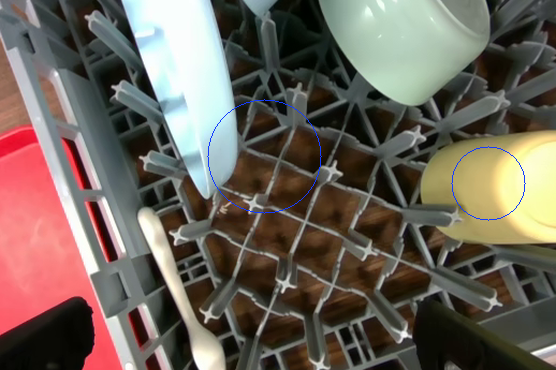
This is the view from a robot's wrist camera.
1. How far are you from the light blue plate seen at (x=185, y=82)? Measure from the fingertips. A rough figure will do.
8cm.
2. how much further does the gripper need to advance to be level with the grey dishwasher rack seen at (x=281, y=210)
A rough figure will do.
18cm.
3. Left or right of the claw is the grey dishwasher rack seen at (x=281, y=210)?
Right.
